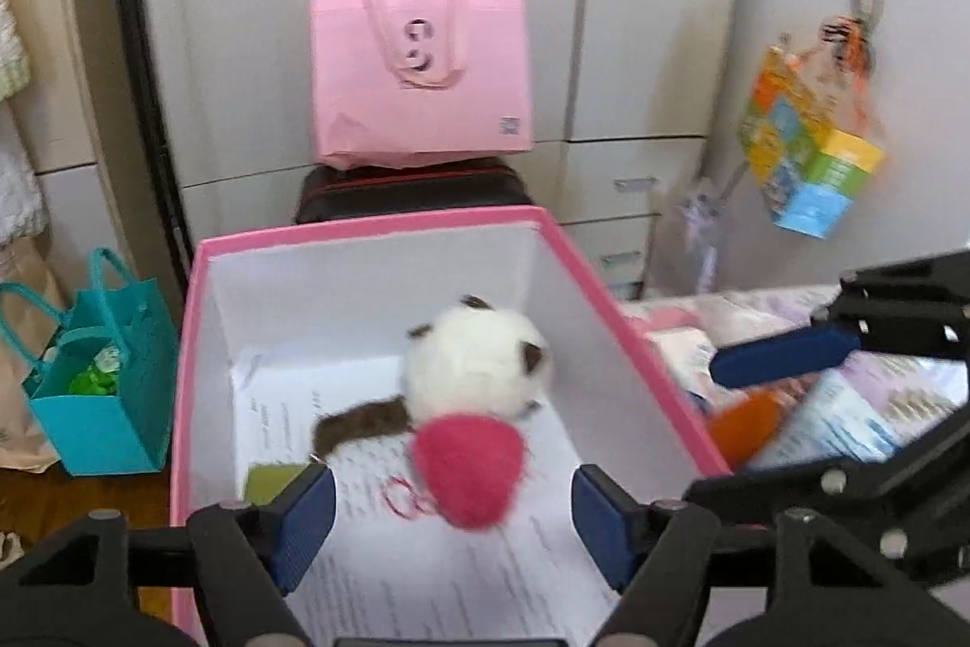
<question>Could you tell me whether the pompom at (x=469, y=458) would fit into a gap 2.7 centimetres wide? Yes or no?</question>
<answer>No</answer>
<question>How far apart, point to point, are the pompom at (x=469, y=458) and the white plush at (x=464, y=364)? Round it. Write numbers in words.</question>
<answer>Five centimetres</answer>
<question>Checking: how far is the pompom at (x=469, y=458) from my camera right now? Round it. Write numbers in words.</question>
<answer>Twenty-nine centimetres</answer>
